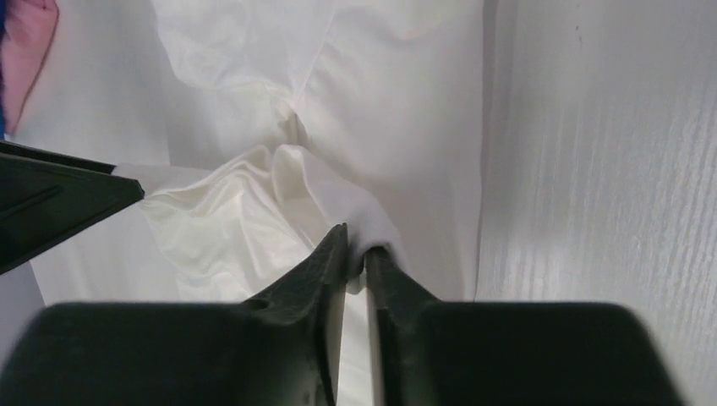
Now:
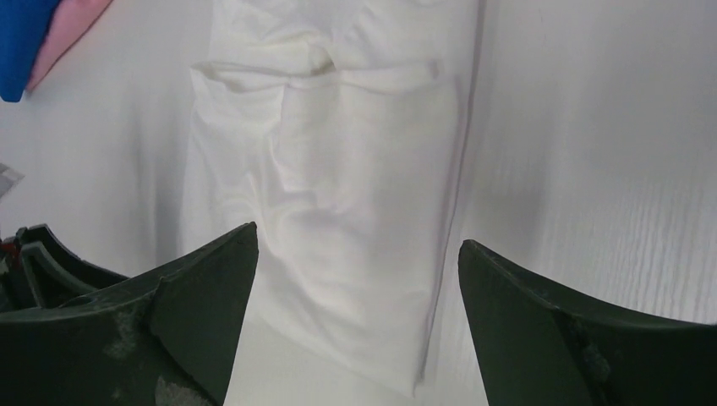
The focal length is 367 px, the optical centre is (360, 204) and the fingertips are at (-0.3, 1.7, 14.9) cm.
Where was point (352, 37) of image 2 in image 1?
[314, 87]
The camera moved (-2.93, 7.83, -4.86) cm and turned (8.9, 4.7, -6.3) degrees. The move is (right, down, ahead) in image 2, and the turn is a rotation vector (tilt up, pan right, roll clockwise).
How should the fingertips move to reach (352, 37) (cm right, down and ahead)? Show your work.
Match in image 1: (314, 87)
Lens distortion: small
With the camera's turn undone = (314, 87) rotated by (-8.9, -4.7, 6.3) degrees = (295, 140)
Parallax in y = 140 - 37 = 103 px
Pixels from centre = 140 - 204 = -64 px
Depth = (focal length × move down - pixels from centre × move ahead) / parallax = (367 × 7.83 - (-64) × (-4.86)) / 103 = (2873.61 - 311.04) / 103 = 2562.57 / 103 = 24.9 cm
Right of the camera = (x - centre x) × depth / focal length = (352 - 360) × 24.9 / 367 = -0.5 cm
Down from the camera = (y - centre y) × depth / focal length = (37 - 204) × 24.9 / 367 = -11.3 cm
Offset = (right, down, depth) - fingertips = (-0.5, -11.3, 24.9) - (-0.3, 1.7, 14.9) = (-0.2, -13.0, 10.0) cm
Is that point where the fingertips would close? no
